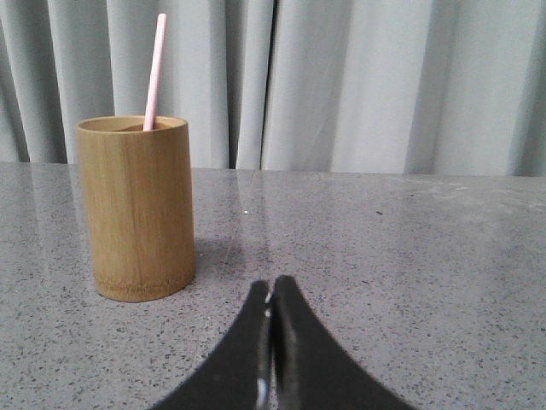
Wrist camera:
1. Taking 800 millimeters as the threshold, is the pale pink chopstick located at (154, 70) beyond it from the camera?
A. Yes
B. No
B
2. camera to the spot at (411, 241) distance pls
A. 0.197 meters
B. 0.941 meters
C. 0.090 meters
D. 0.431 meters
D
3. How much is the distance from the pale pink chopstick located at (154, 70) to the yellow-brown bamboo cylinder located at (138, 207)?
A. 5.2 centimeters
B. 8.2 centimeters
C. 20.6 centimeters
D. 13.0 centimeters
D
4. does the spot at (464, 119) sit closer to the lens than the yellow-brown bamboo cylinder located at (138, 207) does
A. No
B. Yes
A
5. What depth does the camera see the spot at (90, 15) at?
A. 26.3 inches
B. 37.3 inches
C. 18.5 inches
A
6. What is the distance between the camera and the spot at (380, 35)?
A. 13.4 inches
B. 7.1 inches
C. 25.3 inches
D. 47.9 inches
C
